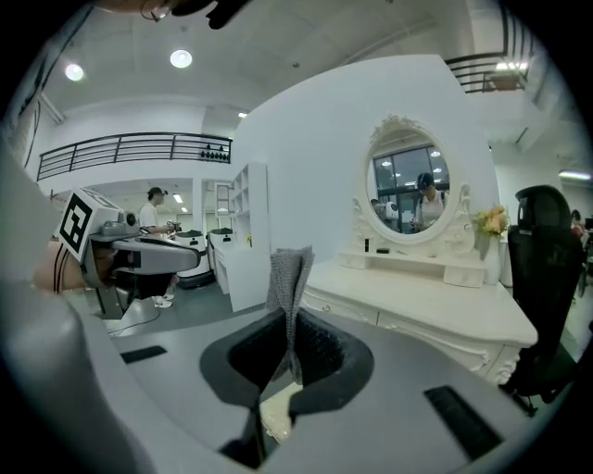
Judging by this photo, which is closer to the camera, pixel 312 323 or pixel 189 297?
pixel 312 323

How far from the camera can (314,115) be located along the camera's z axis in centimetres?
99.1

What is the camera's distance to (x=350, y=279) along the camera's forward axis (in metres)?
0.603

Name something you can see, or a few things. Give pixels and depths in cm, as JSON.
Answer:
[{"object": "cloth", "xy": [289, 277], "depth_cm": 10.4}]

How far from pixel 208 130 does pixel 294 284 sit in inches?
216.81

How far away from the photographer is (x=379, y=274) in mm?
609

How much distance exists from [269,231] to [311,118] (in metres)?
1.316

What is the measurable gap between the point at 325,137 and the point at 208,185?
3478mm

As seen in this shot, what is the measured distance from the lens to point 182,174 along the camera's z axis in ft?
8.138

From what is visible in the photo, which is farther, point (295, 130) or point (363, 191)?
point (295, 130)

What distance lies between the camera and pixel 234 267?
1.559 m

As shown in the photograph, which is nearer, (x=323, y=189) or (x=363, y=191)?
(x=363, y=191)

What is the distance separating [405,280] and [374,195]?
1.630 ft

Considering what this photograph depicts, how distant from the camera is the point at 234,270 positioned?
1.560 metres

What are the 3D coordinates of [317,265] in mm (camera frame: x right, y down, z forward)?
(145, 163, 867)

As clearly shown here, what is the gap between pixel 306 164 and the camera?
113.6 centimetres

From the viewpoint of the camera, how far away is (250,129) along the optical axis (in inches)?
84.39

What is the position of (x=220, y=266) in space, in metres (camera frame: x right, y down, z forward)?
(-1.124, 0.405, 1.957)
